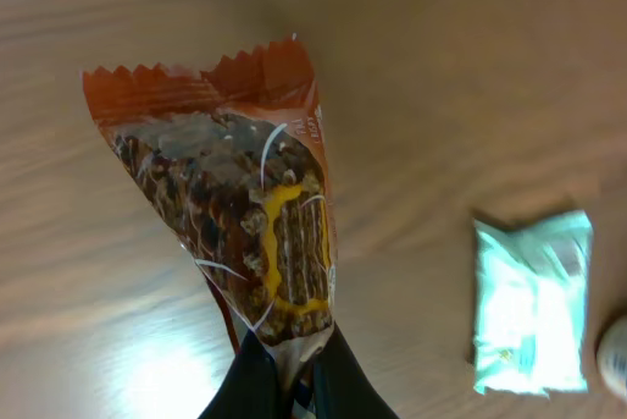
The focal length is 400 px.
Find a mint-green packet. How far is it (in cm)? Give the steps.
Pixel: (534, 258)
Endpoints: (531, 394), (533, 226)
Size in the image = √((533 − 531)² + (394 − 226)²) = 168 px
Physical size ≈ 12.5 cm
Depth = focal length × physical size / size in the image = 400 × 12.5 / 168 = 29.8 cm
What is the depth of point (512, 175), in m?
0.30
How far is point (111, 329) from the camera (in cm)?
27.3
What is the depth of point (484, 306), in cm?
29.2
